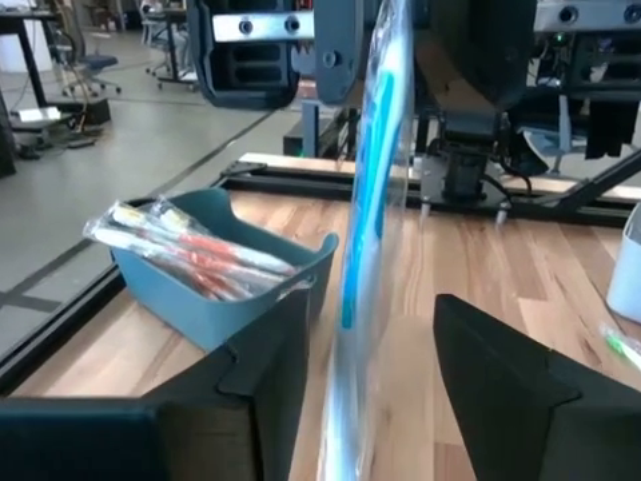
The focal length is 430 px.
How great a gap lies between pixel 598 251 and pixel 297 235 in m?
0.387

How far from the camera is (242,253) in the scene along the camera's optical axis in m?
0.413

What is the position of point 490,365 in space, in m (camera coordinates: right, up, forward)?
(0.030, -0.022, 0.074)

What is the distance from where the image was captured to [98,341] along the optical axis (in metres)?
0.388

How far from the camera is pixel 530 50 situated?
5.63 inches

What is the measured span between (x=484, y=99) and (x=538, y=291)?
0.376 meters

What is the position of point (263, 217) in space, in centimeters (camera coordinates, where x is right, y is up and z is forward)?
(-8.0, 3.3, 61.8)

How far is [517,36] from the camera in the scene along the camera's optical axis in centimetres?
14.1

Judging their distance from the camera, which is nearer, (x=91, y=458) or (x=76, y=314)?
(x=91, y=458)

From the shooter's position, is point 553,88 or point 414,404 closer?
point 553,88

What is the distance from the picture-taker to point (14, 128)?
3545 millimetres

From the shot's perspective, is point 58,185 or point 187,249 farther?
point 58,185

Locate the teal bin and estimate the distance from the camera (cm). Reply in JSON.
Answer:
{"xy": [221, 267], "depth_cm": 38.6}

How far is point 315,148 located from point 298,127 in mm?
685

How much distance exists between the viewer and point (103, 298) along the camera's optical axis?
0.434m

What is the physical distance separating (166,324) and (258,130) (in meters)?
3.978

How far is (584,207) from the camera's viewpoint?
60.4cm

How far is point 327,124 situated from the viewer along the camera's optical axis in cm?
208.4
